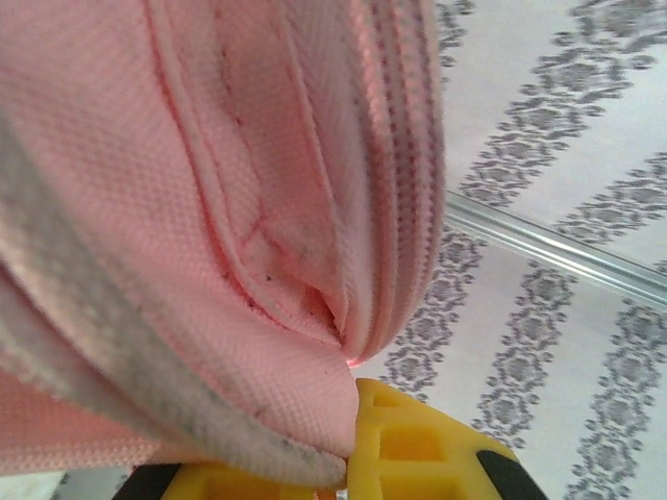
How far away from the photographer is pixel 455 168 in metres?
0.53

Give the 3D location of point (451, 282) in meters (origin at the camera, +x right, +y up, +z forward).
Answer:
(0.180, -0.042, 0.589)

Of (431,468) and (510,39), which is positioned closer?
(431,468)

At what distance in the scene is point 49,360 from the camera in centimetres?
4.9

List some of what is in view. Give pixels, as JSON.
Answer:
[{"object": "zip", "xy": [401, 156]}]

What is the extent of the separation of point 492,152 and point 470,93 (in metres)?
0.10

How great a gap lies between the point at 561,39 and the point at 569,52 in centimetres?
1.4

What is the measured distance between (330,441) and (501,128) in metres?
0.43

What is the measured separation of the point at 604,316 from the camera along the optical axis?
1.847 feet

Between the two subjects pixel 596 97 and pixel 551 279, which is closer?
pixel 596 97

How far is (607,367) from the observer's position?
0.55 meters

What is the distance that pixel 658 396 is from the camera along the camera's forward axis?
1.756ft

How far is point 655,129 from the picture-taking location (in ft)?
1.12

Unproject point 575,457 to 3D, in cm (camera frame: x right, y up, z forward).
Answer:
(32.2, -26.4, 52.4)

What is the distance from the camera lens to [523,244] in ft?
1.90

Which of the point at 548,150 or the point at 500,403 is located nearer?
the point at 548,150

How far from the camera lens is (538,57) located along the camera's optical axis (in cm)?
32.7

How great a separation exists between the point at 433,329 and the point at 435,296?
0.05 metres
